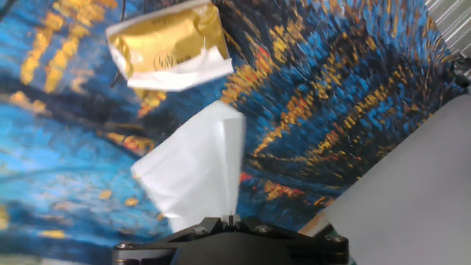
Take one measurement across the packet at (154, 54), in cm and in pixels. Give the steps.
Real span ≈ 13.5 cm
Opposite edges: (117, 66), (223, 33)
Span in pixels = √((223 - 117)² + (66 - 33)²) = 111 px
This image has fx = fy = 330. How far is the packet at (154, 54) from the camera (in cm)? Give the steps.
Distance = focal length · real span / span in pixels = 330 · 13.5 / 111 = 40.1 cm
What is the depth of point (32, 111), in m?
0.454
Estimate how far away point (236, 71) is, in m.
0.522
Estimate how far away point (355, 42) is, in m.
0.566
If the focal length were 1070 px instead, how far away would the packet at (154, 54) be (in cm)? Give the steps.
Distance = focal length · real span / span in pixels = 1070 · 13.5 / 111 = 130.1 cm
